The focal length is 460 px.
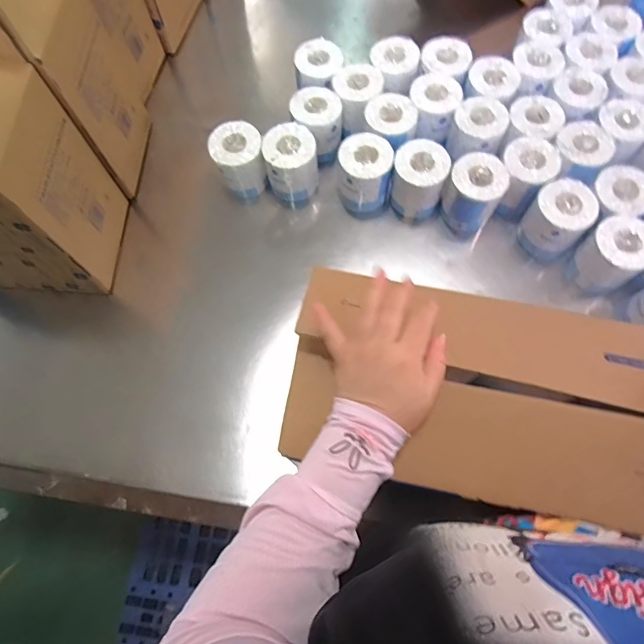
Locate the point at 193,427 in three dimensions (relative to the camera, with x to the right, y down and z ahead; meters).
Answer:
(-0.231, 0.189, 0.822)

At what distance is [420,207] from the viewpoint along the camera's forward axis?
87.3 centimetres

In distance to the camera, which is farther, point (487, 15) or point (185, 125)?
point (487, 15)

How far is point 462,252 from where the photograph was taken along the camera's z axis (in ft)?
2.90

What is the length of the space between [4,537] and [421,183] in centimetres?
160.3

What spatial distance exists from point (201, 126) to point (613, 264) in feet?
3.20

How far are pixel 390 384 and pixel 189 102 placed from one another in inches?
40.45

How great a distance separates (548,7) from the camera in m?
0.96

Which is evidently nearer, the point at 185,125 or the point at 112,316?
the point at 112,316

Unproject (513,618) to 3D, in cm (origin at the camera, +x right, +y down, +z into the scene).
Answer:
(8.2, 12.6, 19.5)

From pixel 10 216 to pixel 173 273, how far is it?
44.6 centimetres

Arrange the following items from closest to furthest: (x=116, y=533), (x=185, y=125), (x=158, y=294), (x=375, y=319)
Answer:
1. (x=375, y=319)
2. (x=158, y=294)
3. (x=185, y=125)
4. (x=116, y=533)

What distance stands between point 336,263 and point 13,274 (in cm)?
57.7

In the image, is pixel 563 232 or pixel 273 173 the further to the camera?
pixel 273 173

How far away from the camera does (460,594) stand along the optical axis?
8.45 inches

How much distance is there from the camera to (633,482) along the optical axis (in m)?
0.41

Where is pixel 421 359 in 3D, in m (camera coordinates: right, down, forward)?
(0.086, 0.032, 0.394)

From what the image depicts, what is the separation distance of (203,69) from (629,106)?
0.97 m

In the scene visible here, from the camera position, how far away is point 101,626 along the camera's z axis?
148.7 centimetres

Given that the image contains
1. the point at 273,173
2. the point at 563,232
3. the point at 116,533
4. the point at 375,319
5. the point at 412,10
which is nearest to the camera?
the point at 375,319

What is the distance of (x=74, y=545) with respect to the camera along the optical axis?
1.55 metres

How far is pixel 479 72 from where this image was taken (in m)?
0.89

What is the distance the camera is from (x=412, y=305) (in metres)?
0.41
